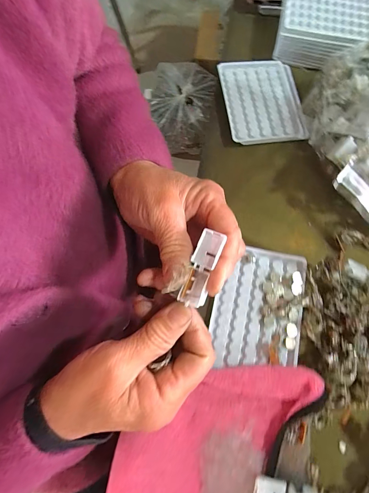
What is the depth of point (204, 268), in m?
0.205
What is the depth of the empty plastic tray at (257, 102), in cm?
39.9
